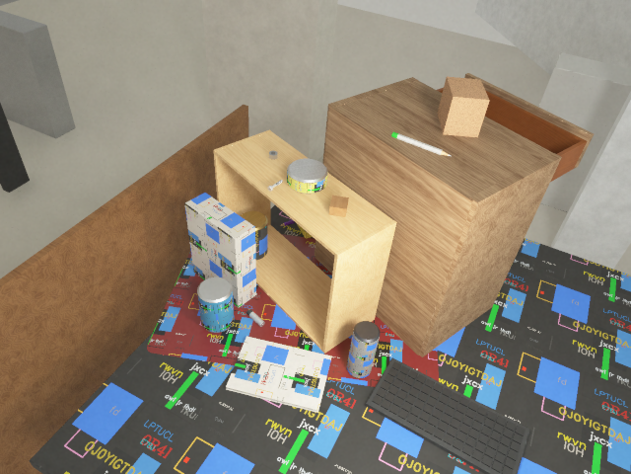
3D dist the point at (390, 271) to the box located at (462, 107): 36.4 centimetres
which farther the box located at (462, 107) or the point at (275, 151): The point at (275, 151)
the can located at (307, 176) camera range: 103.2 centimetres
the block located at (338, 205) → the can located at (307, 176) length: 9.7 centimetres
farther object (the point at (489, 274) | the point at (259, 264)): The point at (259, 264)
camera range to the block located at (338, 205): 99.0 centimetres
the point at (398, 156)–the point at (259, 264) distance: 51.4 centimetres
